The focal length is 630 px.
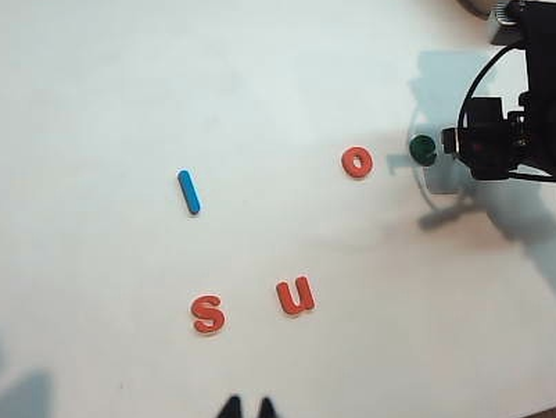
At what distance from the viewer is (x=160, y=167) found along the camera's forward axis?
444 millimetres

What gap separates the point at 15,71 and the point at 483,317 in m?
0.383

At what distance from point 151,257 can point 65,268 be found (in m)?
0.053

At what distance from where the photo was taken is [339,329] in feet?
1.465

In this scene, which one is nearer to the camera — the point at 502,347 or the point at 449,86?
the point at 502,347

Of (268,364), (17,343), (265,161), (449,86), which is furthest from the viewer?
(449,86)

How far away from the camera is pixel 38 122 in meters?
0.428

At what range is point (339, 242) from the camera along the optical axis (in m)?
0.467

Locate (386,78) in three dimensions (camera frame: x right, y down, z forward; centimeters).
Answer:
(9.2, -11.1, 52.7)

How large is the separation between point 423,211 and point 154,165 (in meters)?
0.212

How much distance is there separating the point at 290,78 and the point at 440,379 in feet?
0.834

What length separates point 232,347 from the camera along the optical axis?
42.2cm

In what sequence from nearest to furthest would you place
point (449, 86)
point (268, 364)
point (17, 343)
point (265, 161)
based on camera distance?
point (17, 343)
point (268, 364)
point (265, 161)
point (449, 86)

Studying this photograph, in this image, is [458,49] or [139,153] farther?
[458,49]

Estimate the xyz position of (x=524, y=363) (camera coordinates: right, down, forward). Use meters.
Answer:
(0.189, 0.117, 0.483)

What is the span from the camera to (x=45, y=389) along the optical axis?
0.383 meters

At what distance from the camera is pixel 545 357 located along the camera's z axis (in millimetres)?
489

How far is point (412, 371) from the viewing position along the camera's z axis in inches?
17.86

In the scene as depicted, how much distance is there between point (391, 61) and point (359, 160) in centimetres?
10.3

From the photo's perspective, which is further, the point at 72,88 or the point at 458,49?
the point at 458,49

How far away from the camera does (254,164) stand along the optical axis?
0.466 m

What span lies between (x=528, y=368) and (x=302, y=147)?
0.791ft

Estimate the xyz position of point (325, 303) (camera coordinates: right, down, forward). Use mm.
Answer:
(34, 67, 449)
